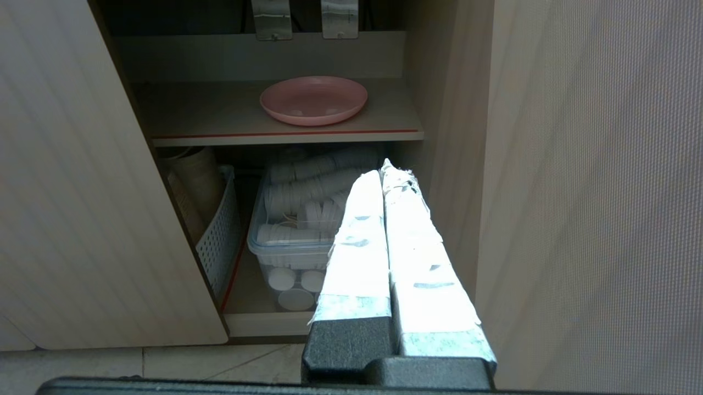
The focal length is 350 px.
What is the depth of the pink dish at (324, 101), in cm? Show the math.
Actual size ~ 19.5 cm
Opposite edges: (260, 101), (366, 101)
Size in the image = 366 - 260 = 106 px
Distance = focal length * actual size / size in the image = 350 * 19.5 / 106 = 64.4 cm
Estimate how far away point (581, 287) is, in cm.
24.9
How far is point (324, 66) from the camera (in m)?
0.789
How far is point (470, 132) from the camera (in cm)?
39.5
